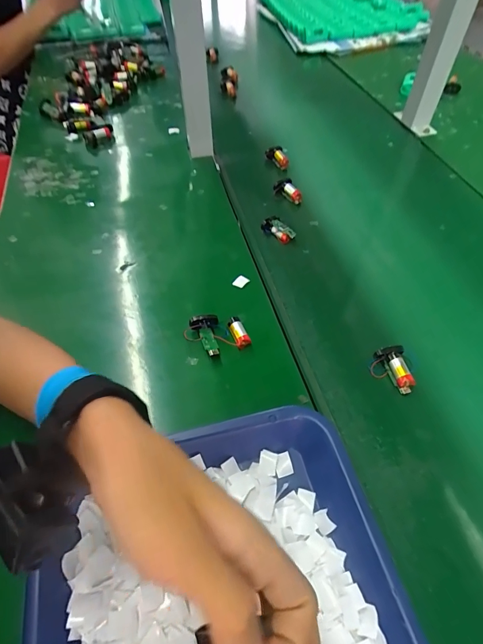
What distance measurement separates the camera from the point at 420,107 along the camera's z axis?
699mm

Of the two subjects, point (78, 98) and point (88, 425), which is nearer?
point (88, 425)

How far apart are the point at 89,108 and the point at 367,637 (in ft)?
2.90

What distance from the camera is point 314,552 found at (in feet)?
0.95

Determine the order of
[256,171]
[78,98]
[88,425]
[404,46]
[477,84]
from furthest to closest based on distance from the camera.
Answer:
[404,46]
[477,84]
[78,98]
[256,171]
[88,425]

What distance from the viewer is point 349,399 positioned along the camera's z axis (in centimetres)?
38.6

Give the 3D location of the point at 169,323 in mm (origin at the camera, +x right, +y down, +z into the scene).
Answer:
(-86, 2, 435)

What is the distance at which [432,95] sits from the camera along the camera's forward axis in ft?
2.24

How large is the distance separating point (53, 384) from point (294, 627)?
18.2 centimetres

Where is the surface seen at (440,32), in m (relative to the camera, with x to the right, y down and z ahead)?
(0.332, -0.484, 0.611)

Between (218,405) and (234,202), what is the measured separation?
350 millimetres

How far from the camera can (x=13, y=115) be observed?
98.2 centimetres

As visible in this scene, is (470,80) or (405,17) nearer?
(470,80)

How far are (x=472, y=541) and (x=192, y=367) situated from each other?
0.972 feet

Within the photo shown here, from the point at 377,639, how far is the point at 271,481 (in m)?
0.13

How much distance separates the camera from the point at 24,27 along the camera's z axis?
2.765 ft

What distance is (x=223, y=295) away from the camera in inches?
18.25

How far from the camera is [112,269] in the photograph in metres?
0.48

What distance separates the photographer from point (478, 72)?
2.923ft

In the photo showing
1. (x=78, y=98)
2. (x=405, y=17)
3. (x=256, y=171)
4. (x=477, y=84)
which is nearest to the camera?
(x=256, y=171)

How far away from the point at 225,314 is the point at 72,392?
0.813ft

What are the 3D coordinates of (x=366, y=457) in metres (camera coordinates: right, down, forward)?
(0.120, 0.130, 0.350)

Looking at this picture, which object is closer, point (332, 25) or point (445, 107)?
point (445, 107)
